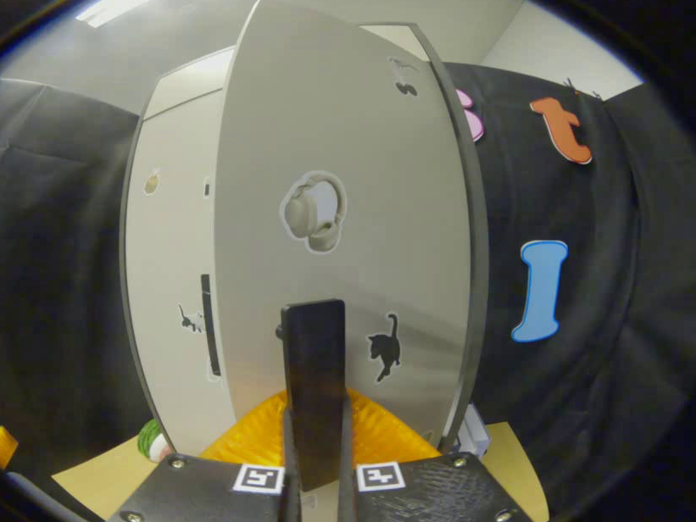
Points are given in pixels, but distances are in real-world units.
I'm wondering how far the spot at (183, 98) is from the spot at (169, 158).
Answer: 148 mm
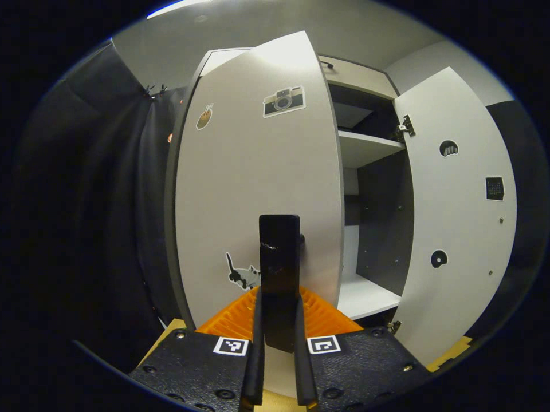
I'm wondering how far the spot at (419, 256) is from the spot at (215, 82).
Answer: 581 mm
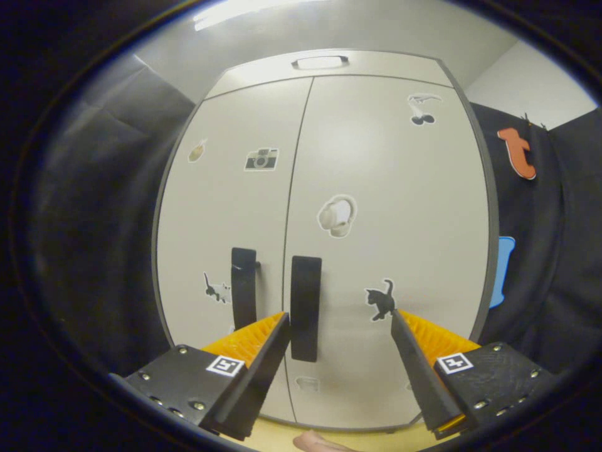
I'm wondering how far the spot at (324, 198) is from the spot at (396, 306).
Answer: 175 mm
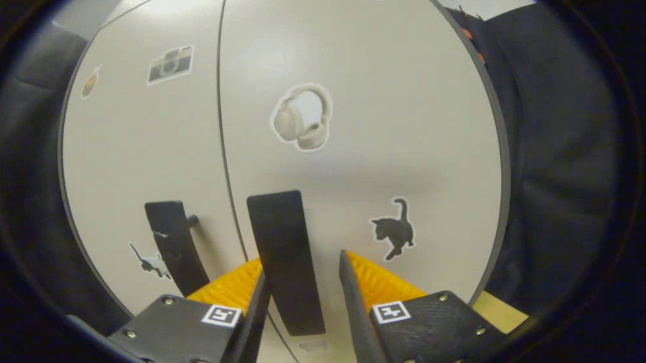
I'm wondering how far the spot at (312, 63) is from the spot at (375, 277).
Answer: 182 mm
